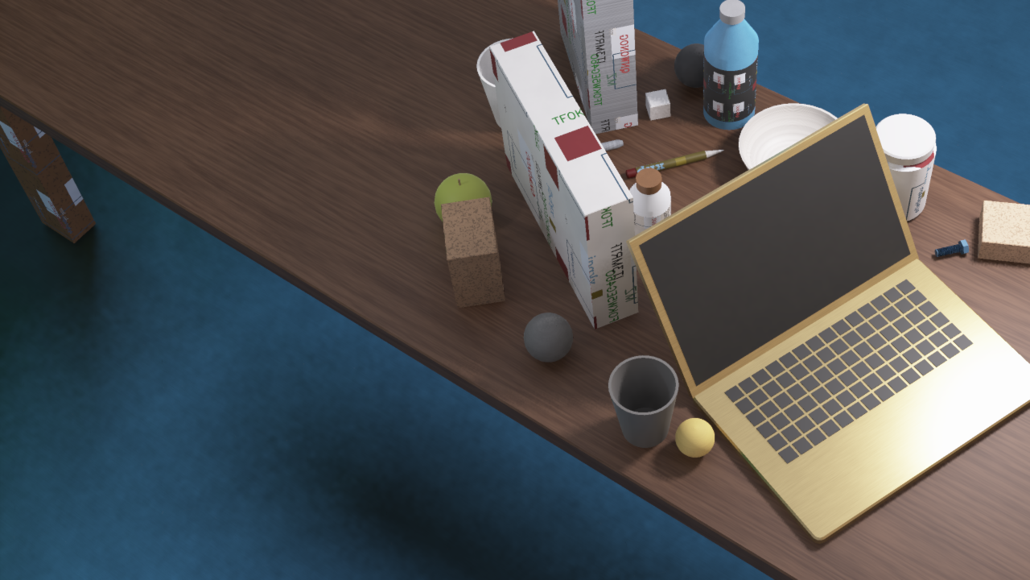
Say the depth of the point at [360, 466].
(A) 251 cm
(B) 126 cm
A
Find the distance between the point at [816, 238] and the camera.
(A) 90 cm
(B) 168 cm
B
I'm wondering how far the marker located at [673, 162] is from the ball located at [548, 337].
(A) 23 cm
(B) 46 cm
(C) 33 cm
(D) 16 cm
C
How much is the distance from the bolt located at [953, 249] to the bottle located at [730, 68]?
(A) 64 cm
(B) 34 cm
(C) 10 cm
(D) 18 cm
B
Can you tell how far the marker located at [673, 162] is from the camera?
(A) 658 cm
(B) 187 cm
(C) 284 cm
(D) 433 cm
B
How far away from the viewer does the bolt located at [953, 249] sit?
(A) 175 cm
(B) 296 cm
A
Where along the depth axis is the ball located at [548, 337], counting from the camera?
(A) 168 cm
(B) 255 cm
A
